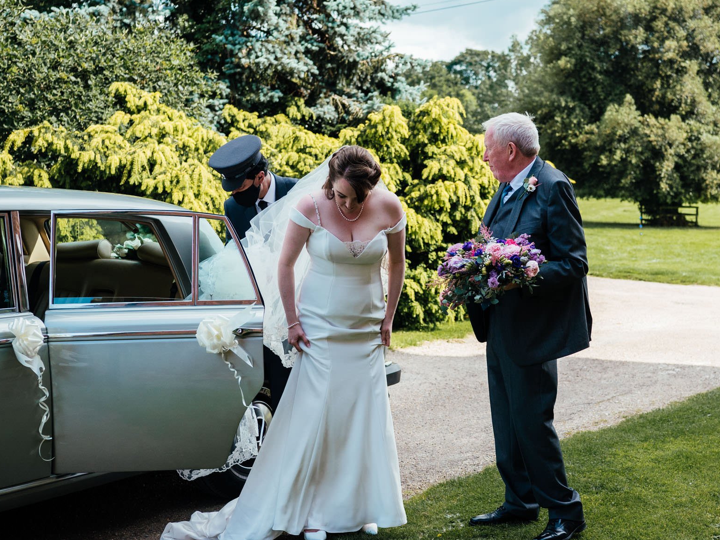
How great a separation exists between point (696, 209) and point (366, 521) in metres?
36.6

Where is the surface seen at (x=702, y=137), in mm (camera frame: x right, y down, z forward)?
(13724, -5323, 30625)

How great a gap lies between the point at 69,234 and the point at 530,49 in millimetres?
35683

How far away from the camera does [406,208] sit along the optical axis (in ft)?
36.5

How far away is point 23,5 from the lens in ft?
38.4

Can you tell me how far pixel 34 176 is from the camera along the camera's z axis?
9518mm

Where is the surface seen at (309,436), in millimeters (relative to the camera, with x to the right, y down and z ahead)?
(-255, 864, 4231)

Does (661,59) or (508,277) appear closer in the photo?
(508,277)

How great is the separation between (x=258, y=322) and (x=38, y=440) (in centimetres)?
121

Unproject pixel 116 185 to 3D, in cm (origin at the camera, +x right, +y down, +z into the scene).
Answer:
(-290, -102, 990)

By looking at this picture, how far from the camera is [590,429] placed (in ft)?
20.7

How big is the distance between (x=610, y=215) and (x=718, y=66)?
11.7m

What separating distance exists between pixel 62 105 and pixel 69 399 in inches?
300

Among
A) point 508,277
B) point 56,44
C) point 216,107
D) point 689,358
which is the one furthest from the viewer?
point 216,107

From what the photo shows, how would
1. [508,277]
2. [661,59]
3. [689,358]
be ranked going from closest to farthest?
[508,277], [689,358], [661,59]

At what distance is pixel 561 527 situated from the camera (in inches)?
161

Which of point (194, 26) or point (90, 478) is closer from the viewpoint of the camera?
point (90, 478)

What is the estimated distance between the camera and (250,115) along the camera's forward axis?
513 inches

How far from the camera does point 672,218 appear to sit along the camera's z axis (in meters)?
34.7

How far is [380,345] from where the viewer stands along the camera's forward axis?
14.5ft

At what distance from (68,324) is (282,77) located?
36.5 feet

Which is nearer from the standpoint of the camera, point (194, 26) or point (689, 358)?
point (689, 358)

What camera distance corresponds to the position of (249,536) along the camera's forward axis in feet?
14.0
